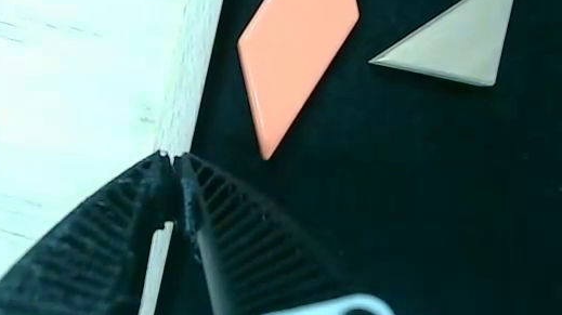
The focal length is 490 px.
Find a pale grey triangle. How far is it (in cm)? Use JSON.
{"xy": [454, 39], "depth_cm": 14.0}
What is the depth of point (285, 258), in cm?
9.4
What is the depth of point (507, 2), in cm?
14.0
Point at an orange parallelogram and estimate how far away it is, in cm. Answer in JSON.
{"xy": [300, 28], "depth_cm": 13.6}
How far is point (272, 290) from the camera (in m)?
0.086
